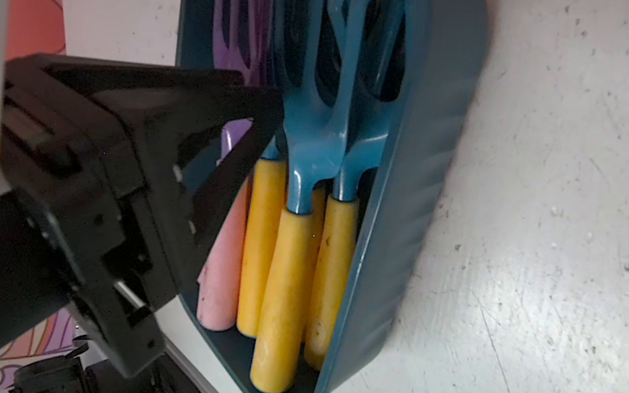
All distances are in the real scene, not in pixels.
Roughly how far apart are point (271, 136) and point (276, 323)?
0.097 m

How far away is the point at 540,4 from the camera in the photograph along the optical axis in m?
0.186

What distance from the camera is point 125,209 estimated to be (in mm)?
162

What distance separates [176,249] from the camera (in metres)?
0.180

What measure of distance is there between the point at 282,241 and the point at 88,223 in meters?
0.122

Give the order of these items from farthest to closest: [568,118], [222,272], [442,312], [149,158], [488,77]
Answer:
1. [222,272]
2. [442,312]
3. [488,77]
4. [568,118]
5. [149,158]

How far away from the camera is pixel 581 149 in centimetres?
18.2

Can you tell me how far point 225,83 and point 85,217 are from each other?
81 millimetres

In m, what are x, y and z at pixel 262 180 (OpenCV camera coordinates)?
(-0.027, -0.008, 0.269)

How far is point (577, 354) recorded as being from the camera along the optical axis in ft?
0.644

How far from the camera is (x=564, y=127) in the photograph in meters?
0.187

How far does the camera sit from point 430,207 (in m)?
0.232

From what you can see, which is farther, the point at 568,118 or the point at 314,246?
the point at 314,246

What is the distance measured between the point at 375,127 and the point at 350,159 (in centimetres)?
1.8

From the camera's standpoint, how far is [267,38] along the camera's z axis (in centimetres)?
23.9

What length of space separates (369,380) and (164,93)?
20.5cm

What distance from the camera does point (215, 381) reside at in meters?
0.466

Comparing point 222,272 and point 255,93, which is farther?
point 222,272

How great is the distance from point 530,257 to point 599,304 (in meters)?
0.032

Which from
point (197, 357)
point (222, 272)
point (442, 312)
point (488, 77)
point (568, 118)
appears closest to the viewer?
point (568, 118)

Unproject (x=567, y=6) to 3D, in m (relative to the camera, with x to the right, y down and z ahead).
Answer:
(0.098, -0.068, 0.179)

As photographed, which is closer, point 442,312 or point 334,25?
point 334,25

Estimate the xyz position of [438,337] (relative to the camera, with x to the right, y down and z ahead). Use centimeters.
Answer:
(6.6, 6.9, 25.2)
